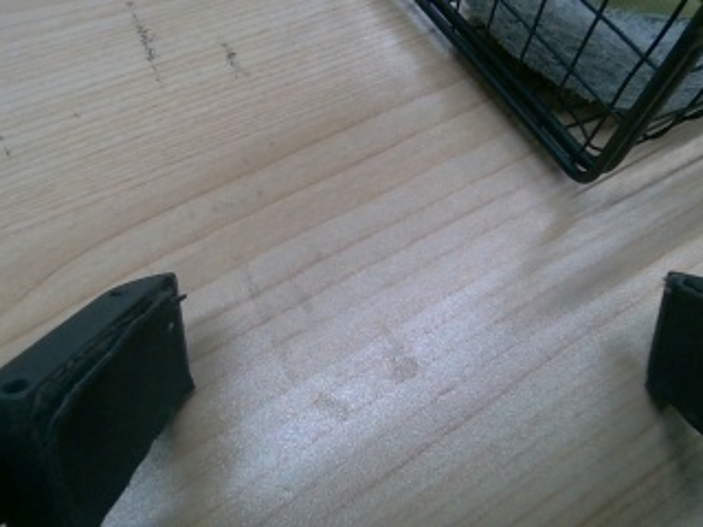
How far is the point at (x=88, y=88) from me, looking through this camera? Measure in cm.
approximately 13.3 centimeters
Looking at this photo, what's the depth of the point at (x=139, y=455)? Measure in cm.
approximately 7.1 centimeters
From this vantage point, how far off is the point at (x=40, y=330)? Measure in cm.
approximately 10.1 centimeters
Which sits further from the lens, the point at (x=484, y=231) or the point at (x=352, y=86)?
the point at (x=352, y=86)
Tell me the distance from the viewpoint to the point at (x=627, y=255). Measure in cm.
approximately 10.5 centimeters
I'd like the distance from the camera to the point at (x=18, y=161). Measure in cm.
approximately 12.2 centimeters
